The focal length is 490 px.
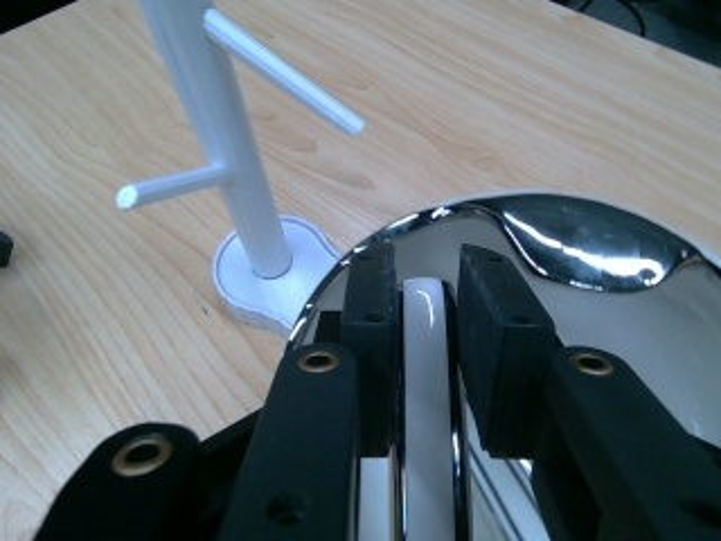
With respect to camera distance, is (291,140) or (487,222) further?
(291,140)

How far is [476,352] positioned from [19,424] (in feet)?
0.746

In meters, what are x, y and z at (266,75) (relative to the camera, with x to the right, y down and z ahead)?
(-0.027, -0.057, 0.145)

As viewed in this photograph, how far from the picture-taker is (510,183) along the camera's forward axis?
277 millimetres

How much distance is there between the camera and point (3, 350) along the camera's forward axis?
0.246 meters

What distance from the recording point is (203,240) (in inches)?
10.74

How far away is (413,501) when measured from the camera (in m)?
0.079

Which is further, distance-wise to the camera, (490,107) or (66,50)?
(66,50)

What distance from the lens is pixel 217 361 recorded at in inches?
9.15

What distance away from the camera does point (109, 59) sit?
375 millimetres

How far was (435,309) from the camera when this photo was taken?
3.97 inches

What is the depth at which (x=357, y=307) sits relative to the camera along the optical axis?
0.083 metres

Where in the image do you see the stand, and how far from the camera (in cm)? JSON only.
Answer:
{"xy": [237, 170], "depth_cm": 18.1}

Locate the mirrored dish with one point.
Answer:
[643,280]

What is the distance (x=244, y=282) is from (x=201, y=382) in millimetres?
49

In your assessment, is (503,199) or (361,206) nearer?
(503,199)

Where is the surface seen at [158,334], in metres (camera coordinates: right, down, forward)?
(-0.098, 0.031, 0.243)

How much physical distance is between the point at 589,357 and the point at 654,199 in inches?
9.32

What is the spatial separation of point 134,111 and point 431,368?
323 millimetres
